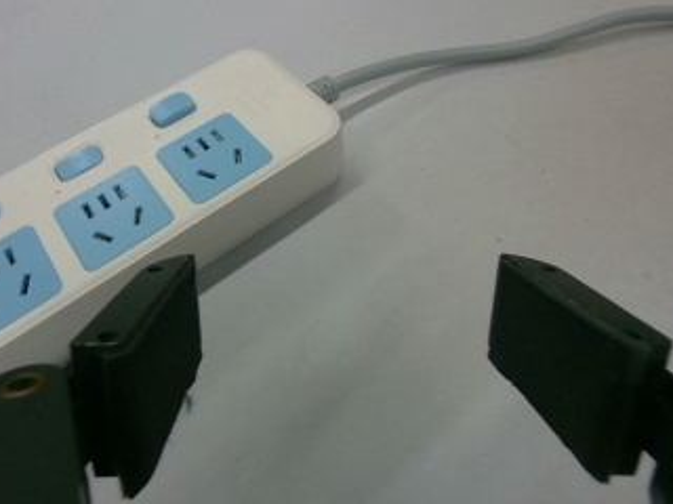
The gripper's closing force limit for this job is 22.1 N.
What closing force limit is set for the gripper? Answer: 22.1 N
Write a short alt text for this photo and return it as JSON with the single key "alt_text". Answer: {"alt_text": "View past two open dark gripper fingers toward an electrical extension block on a pale surface"}
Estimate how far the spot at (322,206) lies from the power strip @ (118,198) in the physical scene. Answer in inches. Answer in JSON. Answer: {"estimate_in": 3.1}
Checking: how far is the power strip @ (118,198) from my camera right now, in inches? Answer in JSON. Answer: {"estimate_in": 6.3}
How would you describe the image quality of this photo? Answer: The image is slightly soft and grainy, with fairly dim, even lighting.
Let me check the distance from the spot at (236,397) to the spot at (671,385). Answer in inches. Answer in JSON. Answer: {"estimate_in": 4.8}
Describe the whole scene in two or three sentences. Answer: A white power strip with blue socket panels and blue switches lies on a pale, plain surface, partly cut off at the left edge. A grey cable runs from its end toward the upper right. Two dark gripper fingers reach into view from the lower left and lower right, with nothing between them.
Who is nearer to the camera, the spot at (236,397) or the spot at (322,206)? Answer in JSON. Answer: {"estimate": "spot at (236,397)"}
